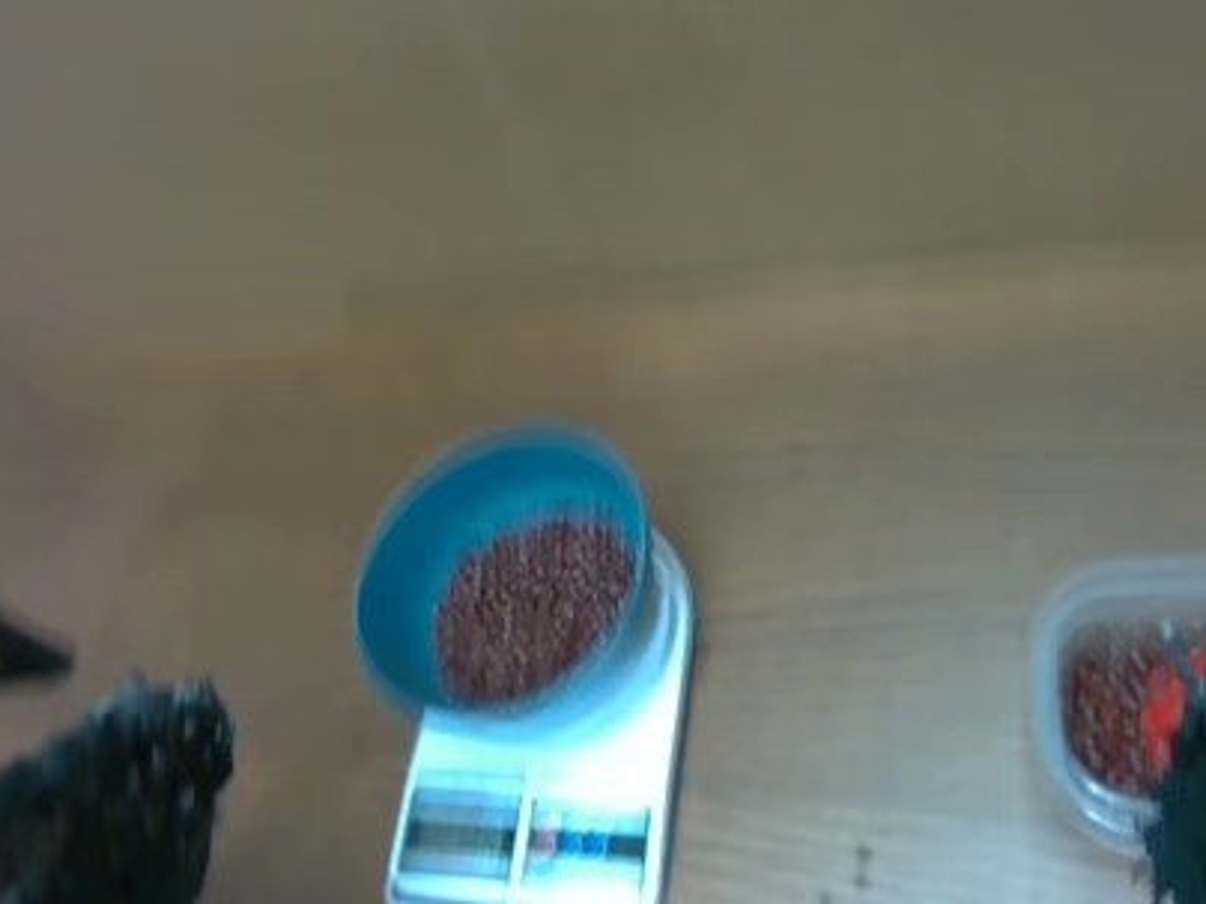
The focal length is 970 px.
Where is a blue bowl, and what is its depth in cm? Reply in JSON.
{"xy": [526, 475], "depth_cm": 57.9}
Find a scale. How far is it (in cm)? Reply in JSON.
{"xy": [535, 807], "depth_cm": 51.2}
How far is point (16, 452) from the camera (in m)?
0.85
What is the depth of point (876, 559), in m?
0.56
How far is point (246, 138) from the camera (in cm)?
70.1
